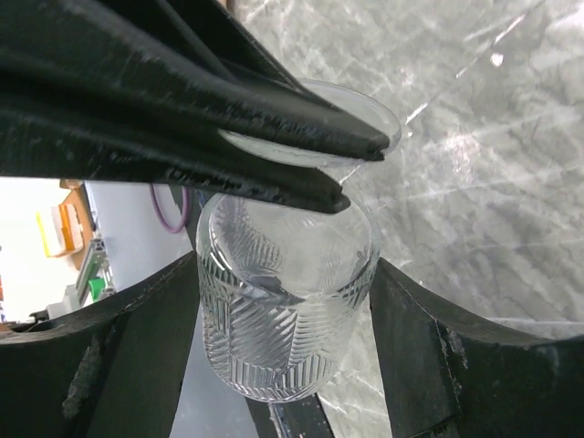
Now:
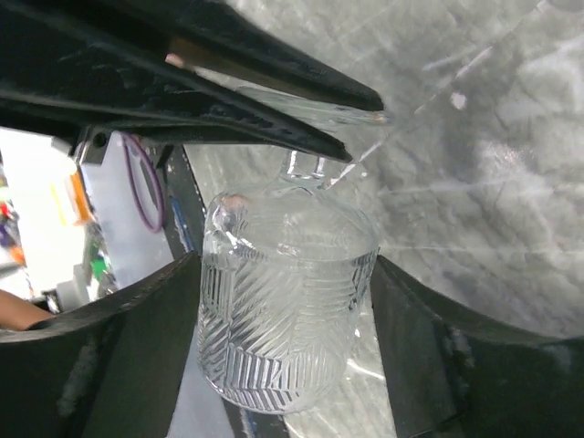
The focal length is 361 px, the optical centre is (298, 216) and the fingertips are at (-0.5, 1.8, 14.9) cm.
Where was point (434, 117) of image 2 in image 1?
[476, 75]
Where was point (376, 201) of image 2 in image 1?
[422, 155]
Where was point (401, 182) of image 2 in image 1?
[446, 133]
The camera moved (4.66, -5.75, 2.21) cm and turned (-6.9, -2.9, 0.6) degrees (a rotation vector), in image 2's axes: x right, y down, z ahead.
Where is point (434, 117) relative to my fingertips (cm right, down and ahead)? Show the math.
Match in image 1: (476, 75)
Lens distortion: small
Corrected for the turn = (476, 75) rotated by (6.9, 2.9, -0.6) degrees = (509, 15)
Disparity in y = 15 - 117 = -102 px
Pixels from centre = 15 - 216 = -201 px
Depth = (focal length * move down - pixels from centre * move ahead) / disparity = (361 * (-5.75) - (-201) * 2.21) / (-102) = (-2075.75 - (-444.21)) / (-102) = -1631.54 / (-102) = 16.0 cm
Right of the camera = (x - centre x) * depth / focal length = (434 - 298) * 16.0 / 361 = 6.0 cm
Down from the camera = (y - centre y) * depth / focal length = (117 - 216) * 16.0 / 361 = -4.4 cm
From the fingertips = (right, down, depth) - fingertips = (6.0, -4.4, 16.0) - (-0.5, 1.8, 14.9) = (6.5, -6.2, 1.1) cm
Between the fingers? no
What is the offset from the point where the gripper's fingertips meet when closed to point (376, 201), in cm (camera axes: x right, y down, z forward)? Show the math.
Match in image 1: (422, 155)
Lens distortion: small
Corrected for the turn = (422, 155) rotated by (6.9, 2.9, -0.6) degrees = (446, 106)
Disparity in y = 106 - 201 = -95 px
Pixels from centre = 106 - 216 = -110 px
Depth = (focal length * move down - pixels from centre * move ahead) / disparity = (361 * (-5.75) - (-110) * 2.21) / (-95) = (-2075.75 - (-243.1)) / (-95) = -1832.65 / (-95) = 19.3 cm
Right of the camera = (x - centre x) * depth / focal length = (376 - 298) * 19.3 / 361 = 4.2 cm
Down from the camera = (y - centre y) * depth / focal length = (201 - 216) * 19.3 / 361 = -0.8 cm
From the fingertips = (right, down, depth) - fingertips = (4.2, -0.8, 19.3) - (-0.5, 1.8, 14.9) = (4.7, -2.6, 4.4) cm
Between the fingers? no
